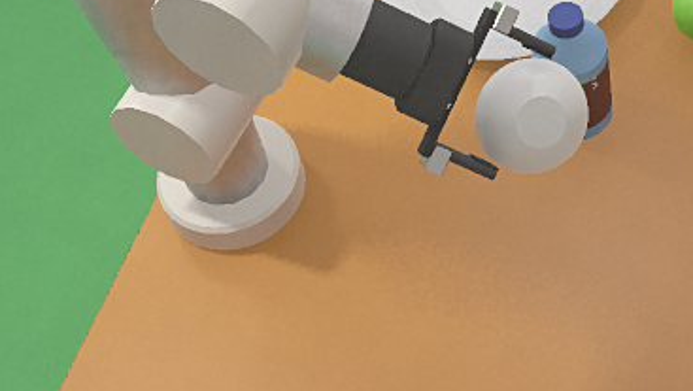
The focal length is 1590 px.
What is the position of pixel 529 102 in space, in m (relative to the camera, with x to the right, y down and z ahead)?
(0.127, -0.064, 1.093)

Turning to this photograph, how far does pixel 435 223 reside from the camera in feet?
4.54

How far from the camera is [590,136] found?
55.17 inches

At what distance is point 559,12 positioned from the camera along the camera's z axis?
51.74 inches

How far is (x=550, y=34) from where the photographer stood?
132.5 cm

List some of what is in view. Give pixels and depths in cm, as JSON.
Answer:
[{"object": "bowl", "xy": [531, 116], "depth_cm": 109.6}]

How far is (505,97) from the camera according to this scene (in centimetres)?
109.7

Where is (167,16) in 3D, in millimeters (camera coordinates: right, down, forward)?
(-115, -116, 1037)

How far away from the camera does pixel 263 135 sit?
142.9 cm

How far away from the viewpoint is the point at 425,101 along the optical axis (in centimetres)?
107.6

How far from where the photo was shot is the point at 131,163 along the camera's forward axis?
2424mm
